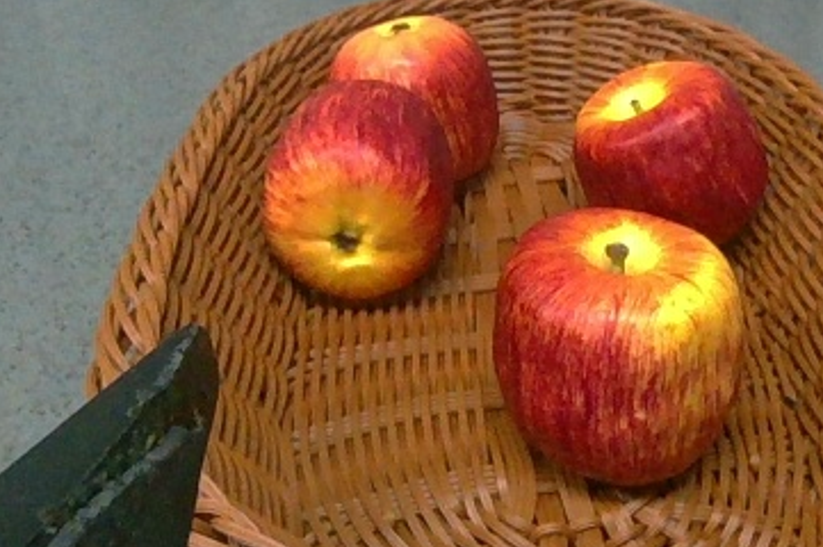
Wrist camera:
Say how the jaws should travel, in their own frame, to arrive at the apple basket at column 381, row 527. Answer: 40 mm left / 138 mm down / 81 mm forward
